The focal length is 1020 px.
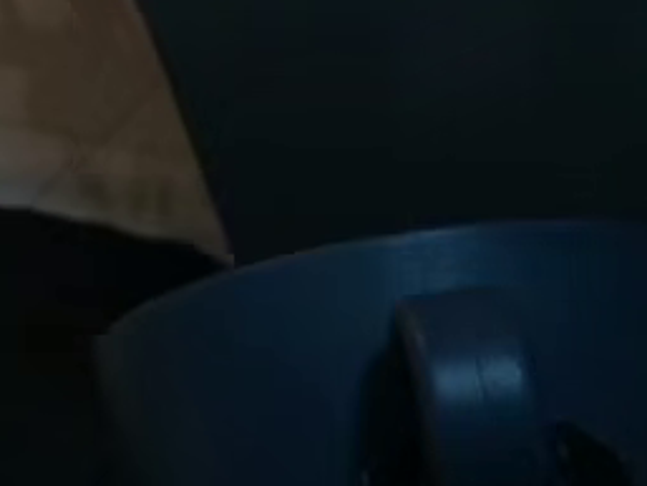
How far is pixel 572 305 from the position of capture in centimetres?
11.6

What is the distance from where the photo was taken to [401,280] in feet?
0.344

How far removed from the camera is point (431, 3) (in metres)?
0.382

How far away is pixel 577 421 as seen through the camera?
0.115 meters

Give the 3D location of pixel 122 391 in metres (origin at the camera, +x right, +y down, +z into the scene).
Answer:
(-0.025, 0.019, 0.130)

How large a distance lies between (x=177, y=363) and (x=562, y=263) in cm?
4.6

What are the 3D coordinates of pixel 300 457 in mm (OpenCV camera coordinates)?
(-2, 22, 106)

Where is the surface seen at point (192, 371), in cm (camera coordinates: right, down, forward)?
(-1.5, 1.4, 11.5)

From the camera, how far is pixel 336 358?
104mm

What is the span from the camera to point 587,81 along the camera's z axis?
387 mm

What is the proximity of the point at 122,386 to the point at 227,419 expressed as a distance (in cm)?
2.3

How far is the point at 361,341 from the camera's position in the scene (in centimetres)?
10.3

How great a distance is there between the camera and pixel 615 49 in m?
0.374

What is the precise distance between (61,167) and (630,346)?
1260mm

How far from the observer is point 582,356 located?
0.383 feet
